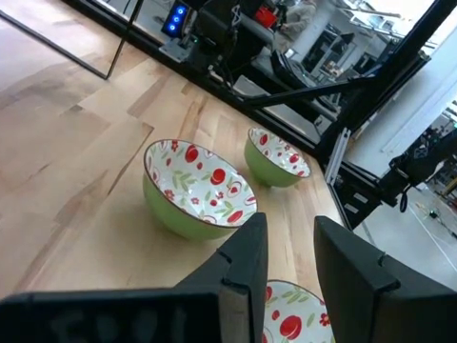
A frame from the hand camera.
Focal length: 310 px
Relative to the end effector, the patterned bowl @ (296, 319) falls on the right.
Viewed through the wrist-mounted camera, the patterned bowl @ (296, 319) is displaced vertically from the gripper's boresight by 14.3 cm down.
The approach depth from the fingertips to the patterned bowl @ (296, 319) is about 10.1 cm.
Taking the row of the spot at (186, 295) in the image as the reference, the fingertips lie above it.
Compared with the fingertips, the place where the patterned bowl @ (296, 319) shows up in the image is lower.
